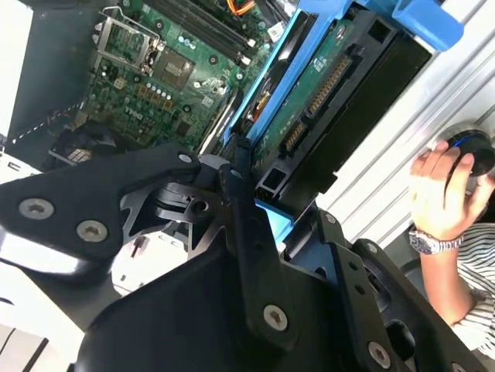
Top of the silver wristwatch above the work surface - 5.3cm.
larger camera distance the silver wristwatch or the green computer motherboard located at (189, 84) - The silver wristwatch.
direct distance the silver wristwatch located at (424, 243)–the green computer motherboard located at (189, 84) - 43.4cm.
